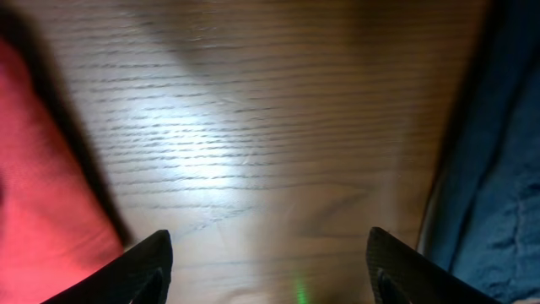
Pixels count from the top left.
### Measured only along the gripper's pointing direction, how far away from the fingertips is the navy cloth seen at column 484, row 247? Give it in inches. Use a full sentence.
Only counting the approach direction, the navy cloth seen at column 484, row 247 is forward of the fingertip plane by 3.8 inches.

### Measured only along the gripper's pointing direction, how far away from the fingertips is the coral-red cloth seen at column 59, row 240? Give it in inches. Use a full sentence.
Only counting the approach direction, the coral-red cloth seen at column 59, row 240 is forward of the fingertip plane by 2.1 inches.

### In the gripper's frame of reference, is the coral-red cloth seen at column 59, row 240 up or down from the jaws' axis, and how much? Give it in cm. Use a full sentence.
The TCP, moving up or down in the gripper's own frame to center on the coral-red cloth seen at column 59, row 240, needs to go 4.6 centimeters down.

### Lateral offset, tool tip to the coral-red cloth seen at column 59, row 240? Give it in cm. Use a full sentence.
Relative to the jaws, the side-to-side position of the coral-red cloth seen at column 59, row 240 is 12.6 centimeters left.

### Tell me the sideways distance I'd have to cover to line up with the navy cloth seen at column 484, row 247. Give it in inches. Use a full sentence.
To be in line with the navy cloth seen at column 484, row 247, the fingertips should slide 6.9 inches right.

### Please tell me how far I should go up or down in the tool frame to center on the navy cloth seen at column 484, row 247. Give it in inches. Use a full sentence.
For the arm to point straight at the navy cloth seen at column 484, row 247, its up/down shift in gripper coordinates is 3.6 inches down.

